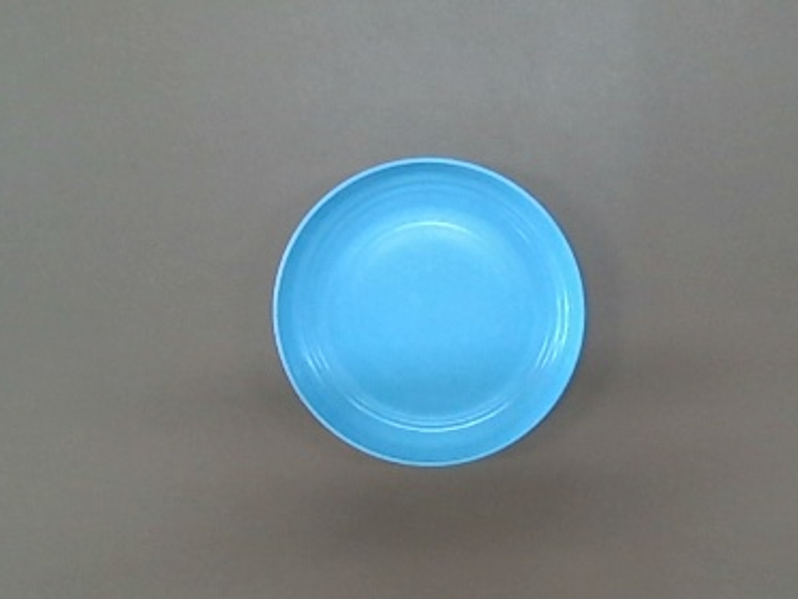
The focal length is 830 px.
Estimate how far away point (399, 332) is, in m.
0.547
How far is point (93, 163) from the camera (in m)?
0.537
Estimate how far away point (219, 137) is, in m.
0.531
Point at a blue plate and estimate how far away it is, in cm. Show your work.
Location: (428, 289)
Endpoints: (274, 312), (582, 312)
Size in the image = 582 - 274 = 308 px
Physical size ≈ 19.6 cm
Depth = focal length × physical size / size in the image = 830 × 19.6 / 308 = 52.8 cm
